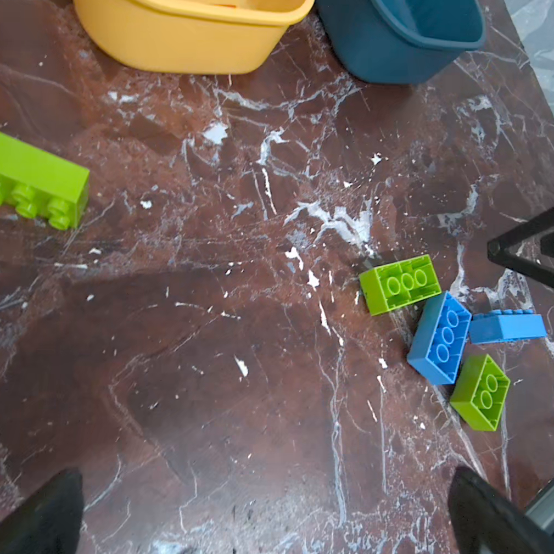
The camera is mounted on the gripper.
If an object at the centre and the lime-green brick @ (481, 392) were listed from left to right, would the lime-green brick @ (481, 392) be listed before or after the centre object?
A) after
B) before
A
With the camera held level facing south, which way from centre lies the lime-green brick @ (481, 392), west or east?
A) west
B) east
A
